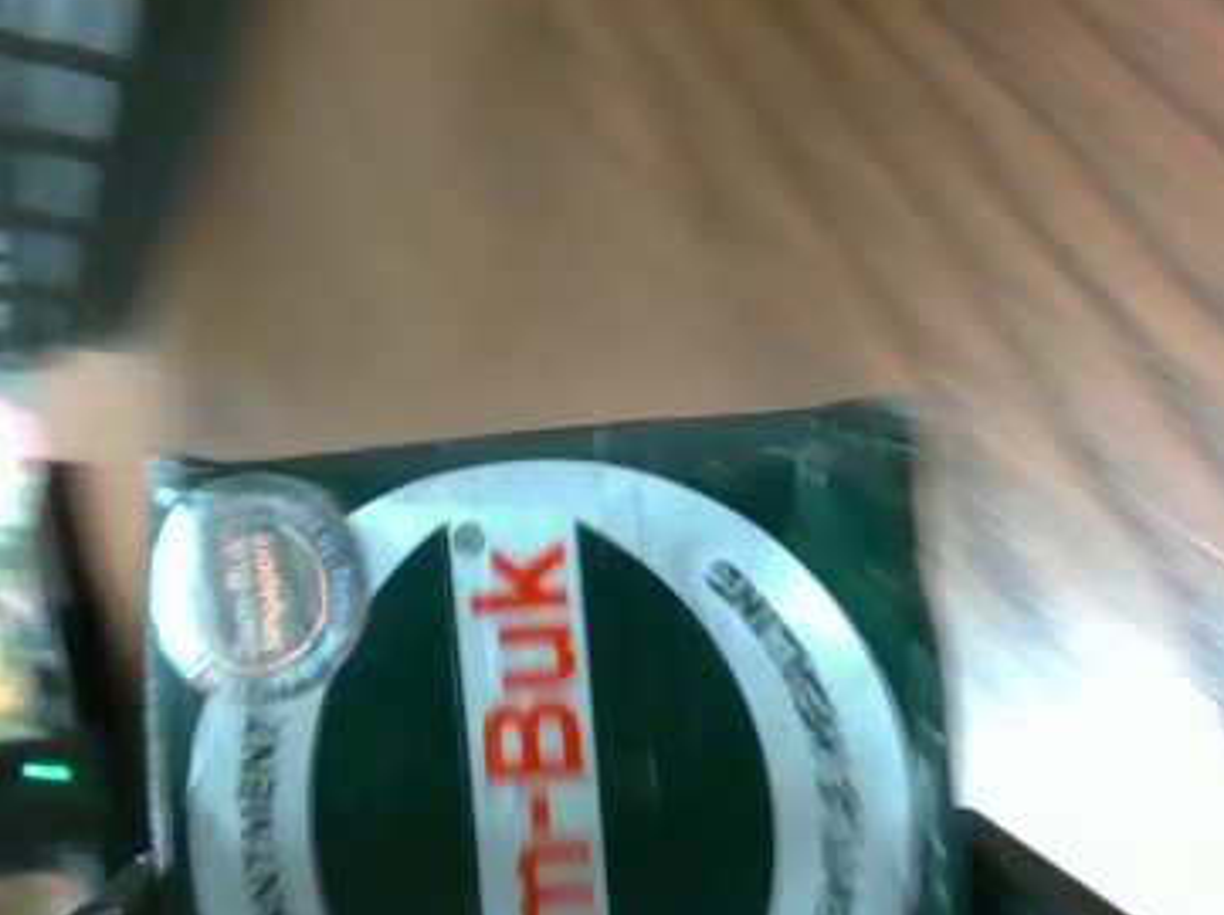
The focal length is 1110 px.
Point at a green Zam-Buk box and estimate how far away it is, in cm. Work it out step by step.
Location: (557, 815)
Endpoints: (159, 832), (942, 766)
Span in the image = sqrt((942 - 159)^2 + (832 - 766)^2) = 786 px
Real span: about 5.6 cm
Depth = focal length * real span / span in the image = 1110 * 5.6 / 786 = 7.9 cm
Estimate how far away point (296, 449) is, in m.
0.38
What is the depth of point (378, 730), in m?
0.08
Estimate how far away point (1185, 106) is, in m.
0.14
